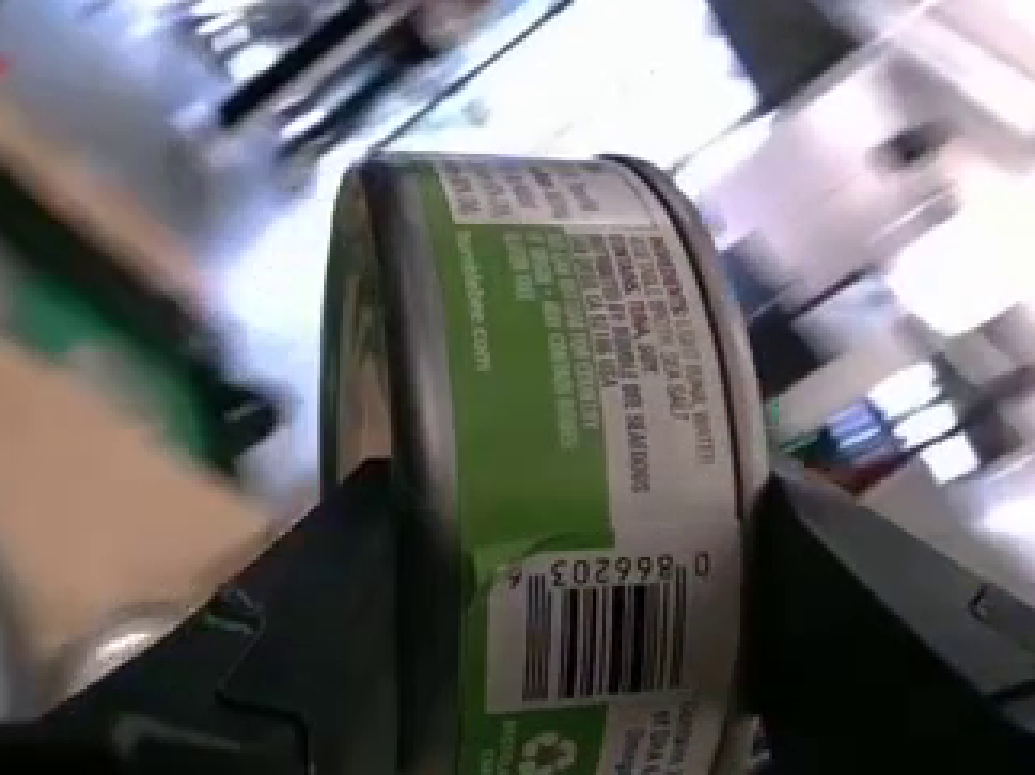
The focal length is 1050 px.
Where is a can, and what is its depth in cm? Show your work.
Position in the image: (536, 337)
Edges: (397, 517), (761, 486)
Span in pixels = sqrt((761 - 397)**2 + (517 - 486)**2) = 365 px
Real span ~ 3.3 cm
Distance from the camera = focal length * real span / span in pixels = 1050 * 3.3 / 365 = 9.5 cm
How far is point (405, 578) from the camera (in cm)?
9.0
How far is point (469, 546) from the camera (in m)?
0.085
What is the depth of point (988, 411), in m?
3.942
